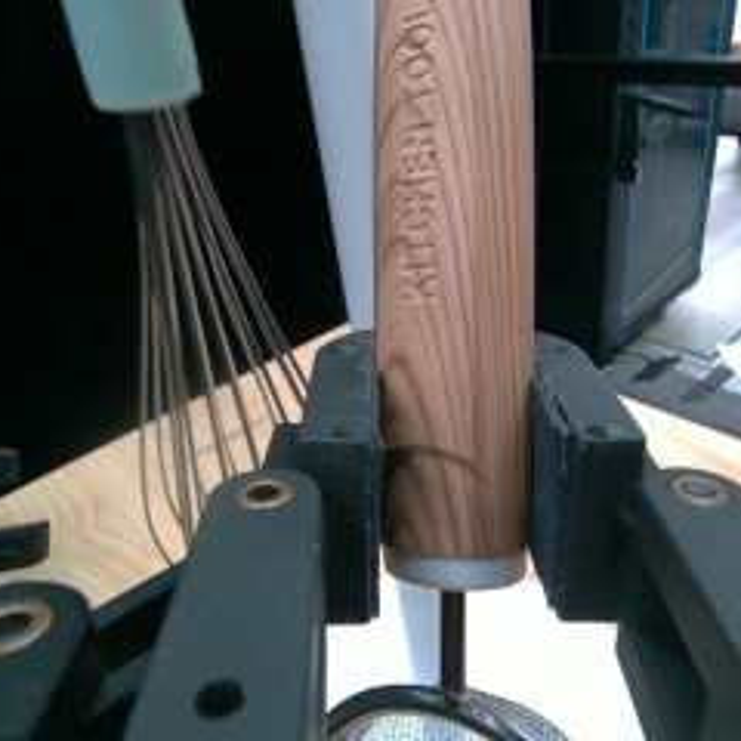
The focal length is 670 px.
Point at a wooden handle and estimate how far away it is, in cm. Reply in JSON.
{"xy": [455, 115], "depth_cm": 8.9}
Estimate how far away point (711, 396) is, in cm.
166.2
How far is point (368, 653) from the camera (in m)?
0.343
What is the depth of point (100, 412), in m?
1.253
